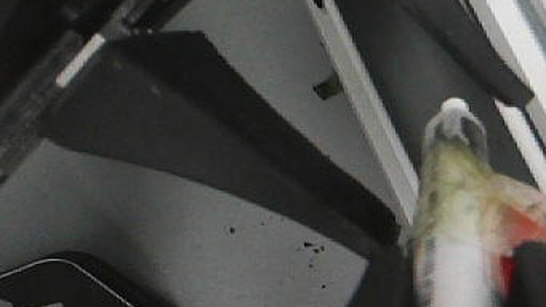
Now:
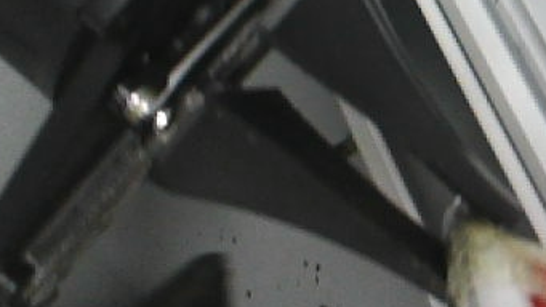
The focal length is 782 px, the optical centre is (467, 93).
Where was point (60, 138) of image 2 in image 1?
out of view
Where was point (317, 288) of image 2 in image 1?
[301, 225]
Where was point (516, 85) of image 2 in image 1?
[506, 4]
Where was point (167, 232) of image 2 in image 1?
[147, 168]
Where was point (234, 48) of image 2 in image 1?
moved
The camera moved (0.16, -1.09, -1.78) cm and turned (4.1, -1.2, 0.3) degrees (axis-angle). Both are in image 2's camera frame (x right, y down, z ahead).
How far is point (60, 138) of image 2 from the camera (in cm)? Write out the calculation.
Match in image 1: out of view, so can't triangulate
Depth by eye: about 16.0 cm
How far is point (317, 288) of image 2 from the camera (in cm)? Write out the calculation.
Match in image 1: (301, 225)
Lens distortion: small
Corrected for the turn = (301, 225) rotated by (-4.1, 1.2, -0.3) degrees = (317, 284)
Parallax in y = 284 - 288 = -4 px, too small to triangulate
Depth by eye: about 109.5 cm
